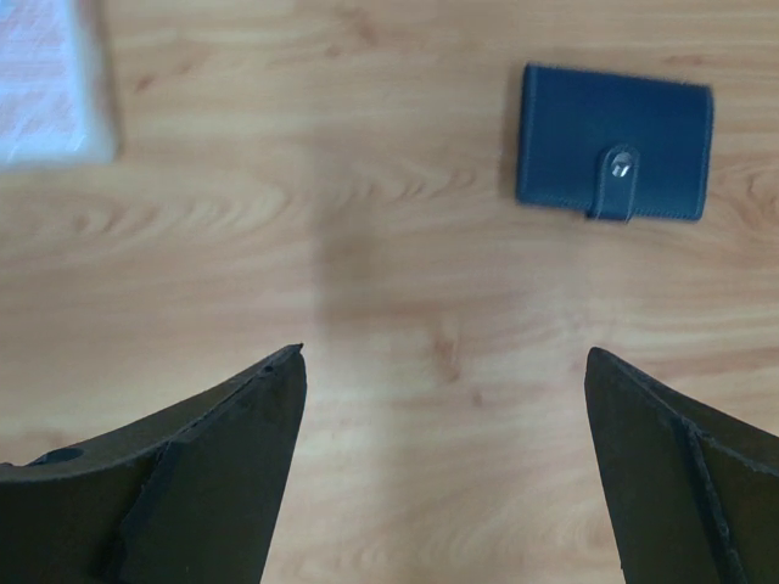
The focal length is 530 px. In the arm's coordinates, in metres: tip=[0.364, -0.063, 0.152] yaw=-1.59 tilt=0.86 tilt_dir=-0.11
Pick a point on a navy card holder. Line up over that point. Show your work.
Navy card holder: pixel (616, 130)
Spot straight below the gripper: (417, 318)
Gap right in the image ≈ 0.103 m
Gap up in the image ≈ 0.101 m
Image right, in the arm's axes = (cos(yaw), sin(yaw)) = (cos(-1.59), sin(-1.59)) = (-0.019, -1.000)
Image up, in the arm's axes = (-sin(yaw), cos(yaw)) = (1.000, -0.019)
Move = gap right × image right + gap up × image up = 0.103 × (-0.019, -1.000) + 0.101 × (1.000, -0.019) = (0.099, -0.105) m
Goal = tip + move = (0.364, -0.063) + (0.099, -0.105) = (0.463, -0.168) m
Length of the move = √(0.099² + (-0.105)²) = 0.144 m
Already lined up (within 0.02 m)? 0.144 ≥ 0.02, so no
